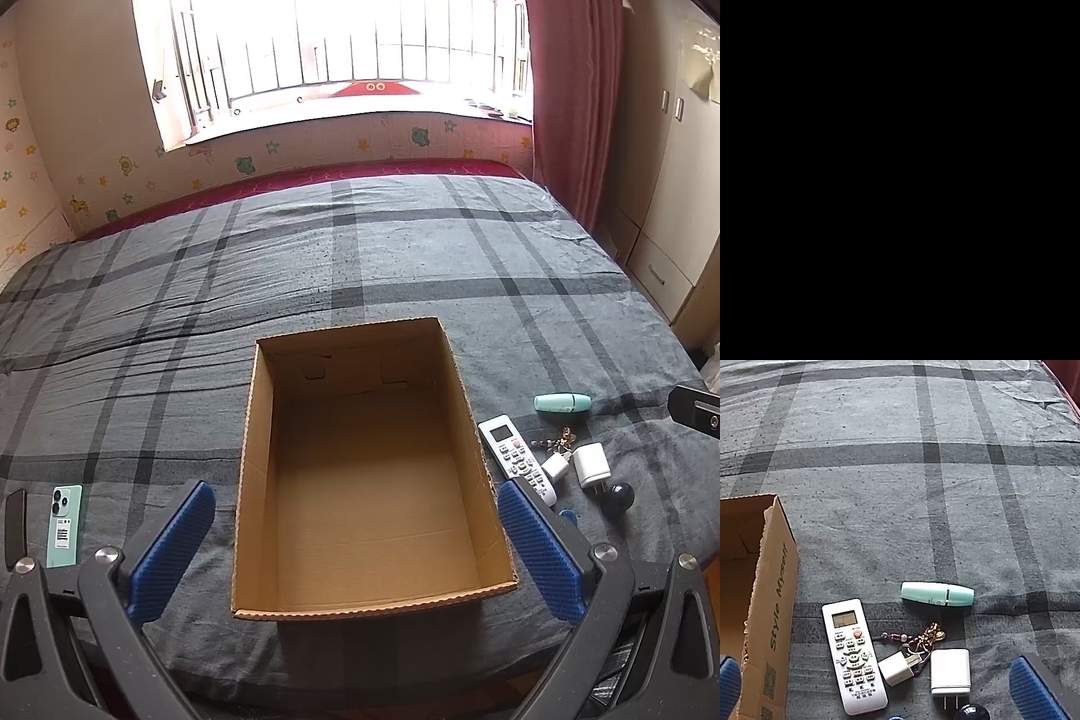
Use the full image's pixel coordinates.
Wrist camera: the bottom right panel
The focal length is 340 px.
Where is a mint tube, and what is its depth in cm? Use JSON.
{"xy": [937, 593], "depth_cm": 39.7}
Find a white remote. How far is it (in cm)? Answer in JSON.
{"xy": [853, 656], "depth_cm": 36.3}
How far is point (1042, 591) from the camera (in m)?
0.40
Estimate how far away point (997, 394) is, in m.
0.65
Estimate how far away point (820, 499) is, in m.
0.51
